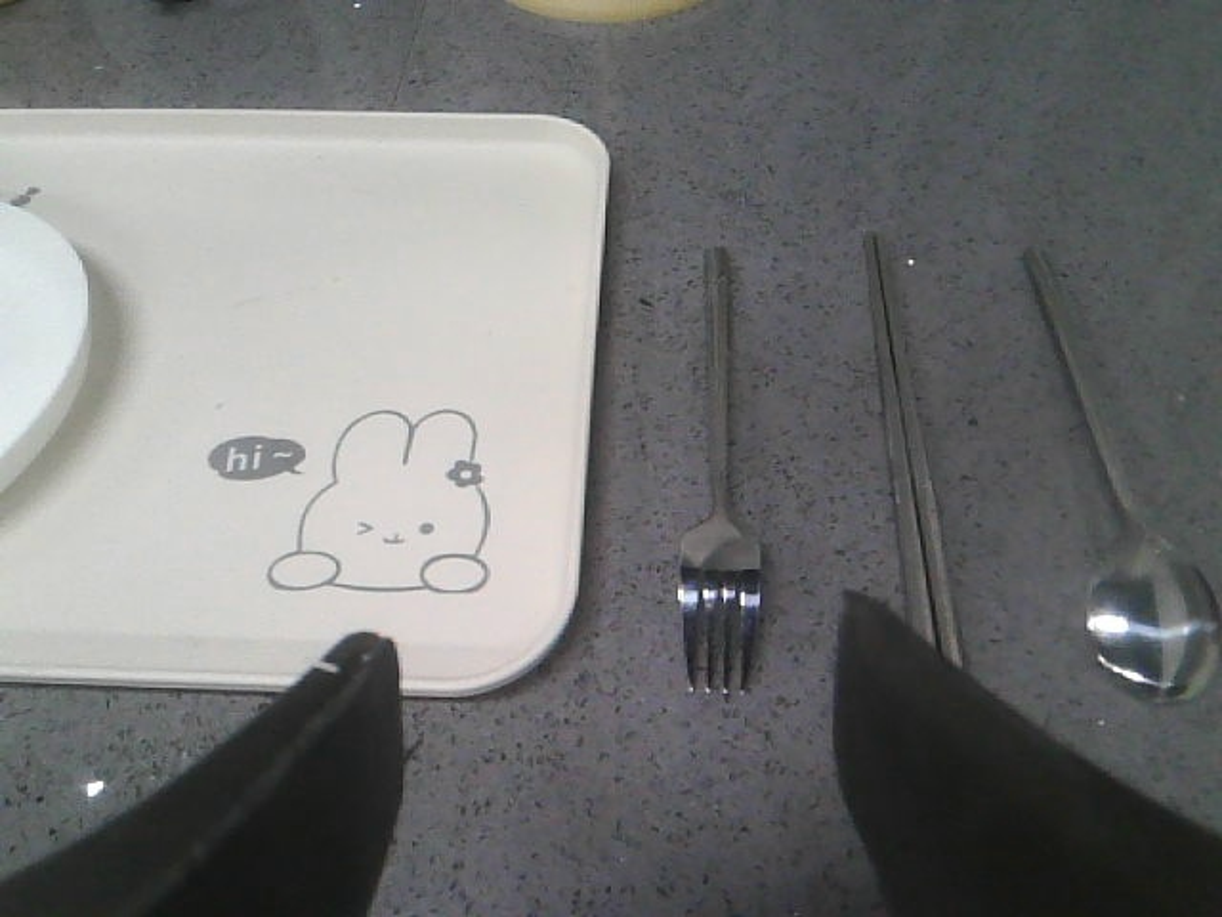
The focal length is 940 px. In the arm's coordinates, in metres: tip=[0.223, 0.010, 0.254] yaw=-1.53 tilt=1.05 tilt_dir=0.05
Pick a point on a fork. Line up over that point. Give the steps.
Fork: pixel (718, 553)
Where the gripper would land: below the picture
Error right in the picture: about 0.027 m
Error up in the picture: about 0.108 m
Picture right, in the arm's axes = (cos(yaw), sin(yaw)) = (cos(-1.53), sin(-1.53)) = (0.041, -0.999)
Picture up, in the arm's axes = (-sin(yaw), cos(yaw)) = (0.999, 0.041)
Move = error right * picture right + error up * picture up = 0.027 * (0.041, -0.999) + 0.108 * (0.999, 0.041) = (0.109, -0.023) m
Target = tip + move = (0.223, 0.010) + (0.109, -0.023) = (0.332, -0.013) m
Length of the move = sqrt(0.109^2 + (-0.023)^2) = 0.111 m
Lined up before the move (within 0.02 m)? 0.111 >= 0.02, so no
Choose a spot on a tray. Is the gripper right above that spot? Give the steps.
Tray: pixel (319, 440)
Where the gripper would land: below the picture
Error right in the picture: about -0.104 m
Error up in the picture: about 0.154 m
Picture right, in the arm's axes = (cos(yaw), sin(yaw)) = (cos(-1.53), sin(-1.53)) = (0.041, -0.999)
Picture up, in the arm's axes = (-sin(yaw), cos(yaw)) = (0.999, 0.041)
Move = error right * picture right + error up * picture up = -0.104 * (0.041, -0.999) + 0.154 * (0.999, 0.041) = (0.150, 0.110) m
Target = tip + move = (0.223, 0.010) + (0.150, 0.110) = (0.373, 0.120) m
Length of the move = sqrt(0.150^2 + 0.110^2) = 0.186 m
Lined up (within 0.02 m)? 0.186 >= 0.02, so no
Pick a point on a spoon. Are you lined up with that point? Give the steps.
Spoon: pixel (1152, 606)
Where the gripper would land: below the picture
Error right in the picture: about 0.150 m
Error up in the picture: about 0.086 m
Picture right, in the arm's axes = (cos(yaw), sin(yaw)) = (cos(-1.53), sin(-1.53)) = (0.041, -0.999)
Picture up, in the arm's axes = (-sin(yaw), cos(yaw)) = (0.999, 0.041)
Move = error right * picture right + error up * picture up = 0.150 * (0.041, -0.999) + 0.086 * (0.999, 0.041) = (0.092, -0.146) m
Target = tip + move = (0.223, 0.010) + (0.092, -0.146) = (0.315, -0.136) m
Length of the move = sqrt(0.092^2 + (-0.146)^2) = 0.173 m
Lined up (within 0.02 m)? 0.173 >= 0.02, so no
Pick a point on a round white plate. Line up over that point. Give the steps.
Round white plate: pixel (44, 291)
Where the gripper would land: below the picture
Error right in the picture: about -0.220 m
Error up in the picture: about 0.227 m
Picture right, in the arm's axes = (cos(yaw), sin(yaw)) = (cos(-1.53), sin(-1.53)) = (0.041, -0.999)
Picture up, in the arm's axes = (-sin(yaw), cos(yaw)) = (0.999, 0.041)
Move = error right * picture right + error up * picture up = -0.220 * (0.041, -0.999) + 0.227 * (0.999, 0.041) = (0.218, 0.229) m
Target = tip + move = (0.223, 0.010) + (0.218, 0.229) = (0.441, 0.239) m
Length of the move = sqrt(0.218^2 + 0.229^2) = 0.316 m
Lined up before the move (within 0.02 m)? 0.316 >= 0.02, so no
